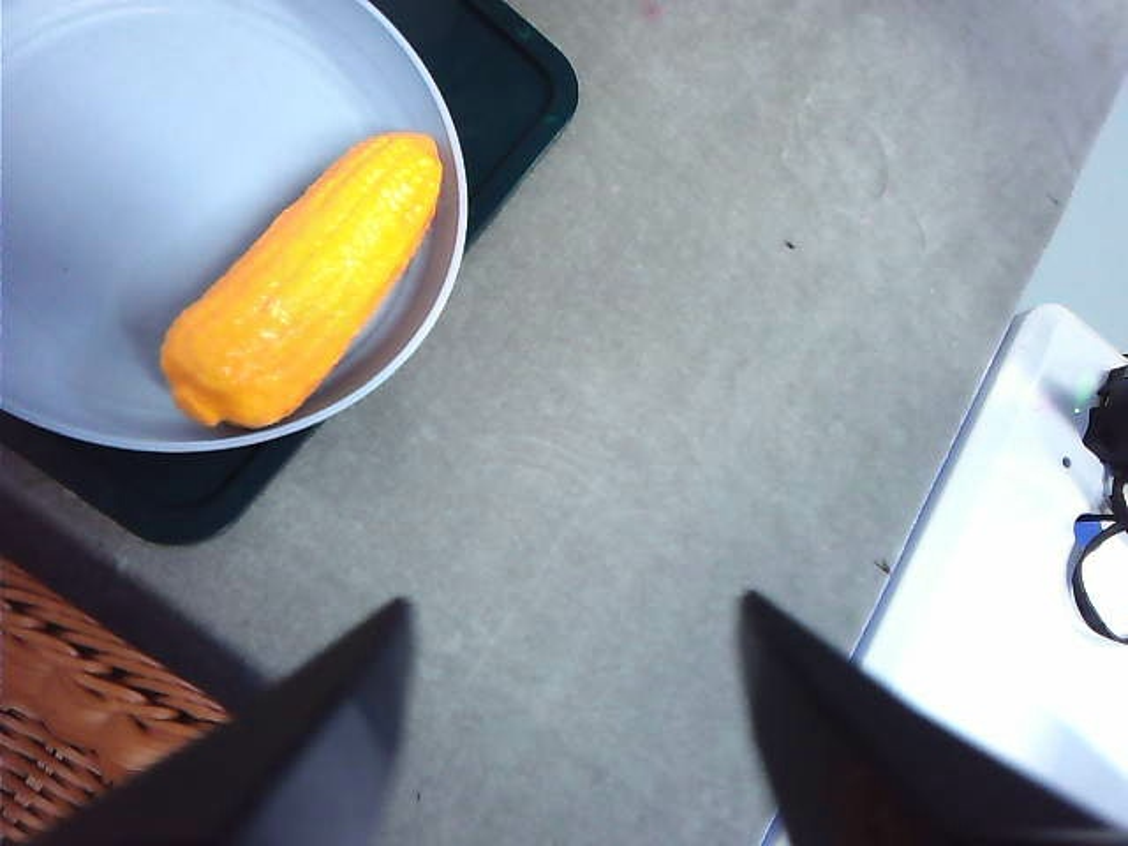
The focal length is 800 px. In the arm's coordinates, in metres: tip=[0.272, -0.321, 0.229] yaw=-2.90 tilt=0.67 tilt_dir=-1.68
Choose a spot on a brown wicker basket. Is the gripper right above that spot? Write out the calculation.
Brown wicker basket: at (78, 704)
Where the gripper would land: (444, 634)
Gap right in the image ≈ -0.108 m
Gap up in the image ≈ -0.020 m
Image right, in the arm's axes = (cos(yaw), sin(yaw)) = (cos(-2.90), sin(-2.90)) = (-0.971, -0.239)
Image up, in the arm's axes = (-sin(yaw), cos(yaw)) = (0.239, -0.971)
Move = gap right · image right + gap up · image up = -0.108 · (-0.971, -0.239) + (-0.020) · (0.239, -0.971) = (0.100, 0.045) m
Target = tip + move = (0.272, -0.321) + (0.100, 0.045) = (0.372, -0.276) m
Length of the move = √(0.100² + 0.045²) = 0.110 m
Lined up (within 0.02 m)? 0.110 ≥ 0.02, so no
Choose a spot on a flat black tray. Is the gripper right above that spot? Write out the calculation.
Flat black tray: at (512, 71)
Where the gripper would land: (444, 634)
Gap right in the image ≈ 0.019 m
Gap up in the image ≈ 0.249 m
Image right, in the arm's axes = (cos(yaw), sin(yaw)) = (cos(-2.90), sin(-2.90)) = (-0.971, -0.239)
Image up, in the arm's axes = (-sin(yaw), cos(yaw)) = (0.239, -0.971)
Move = gap right · image right + gap up · image up = 0.019 · (-0.971, -0.239) + 0.249 · (0.239, -0.971) = (0.041, -0.246) m
Target = tip + move = (0.272, -0.321) + (0.041, -0.246) = (0.313, -0.567) m
Length of the move = √(0.041² + (-0.246)²) = 0.249 m
Lined up (within 0.02 m)? 0.249 ≥ 0.02, so no
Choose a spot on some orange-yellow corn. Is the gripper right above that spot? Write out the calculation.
Orange-yellow corn: at (302, 281)
Where the gripper would land: (444, 634)
Gap right in the image ≈ -0.058 m
Gap up in the image ≈ 0.114 m
Image right, in the arm's axes = (cos(yaw), sin(yaw)) = (cos(-2.90), sin(-2.90)) = (-0.971, -0.239)
Image up, in the arm's axes = (-sin(yaw), cos(yaw)) = (0.239, -0.971)
Move = gap right · image right + gap up · image up = -0.058 · (-0.971, -0.239) + 0.114 · (0.239, -0.971) = (0.084, -0.097) m
Target = tip + move = (0.272, -0.321) + (0.084, -0.097) = (0.356, -0.418) m
Length of the move = √(0.084² + (-0.097)²) = 0.128 m
Lined up (within 0.02 m)? 0.128 ≥ 0.02, so no
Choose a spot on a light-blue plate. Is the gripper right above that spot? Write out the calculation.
Light-blue plate: at (141, 141)
Where the gripper would land: (444, 634)
Gap right in the image ≈ -0.125 m
Gap up in the image ≈ 0.184 m
Image right, in the arm's axes = (cos(yaw), sin(yaw)) = (cos(-2.90), sin(-2.90)) = (-0.971, -0.239)
Image up, in the arm's axes = (-sin(yaw), cos(yaw)) = (0.239, -0.971)
Move = gap right · image right + gap up · image up = -0.125 · (-0.971, -0.239) + 0.184 · (0.239, -0.971) = (0.165, -0.149) m
Target = tip + move = (0.272, -0.321) + (0.165, -0.149) = (0.437, -0.470) m
Length of the move = √(0.165² + (-0.149)²) = 0.222 m
Lined up (within 0.02 m)? 0.222 ≥ 0.02, so no
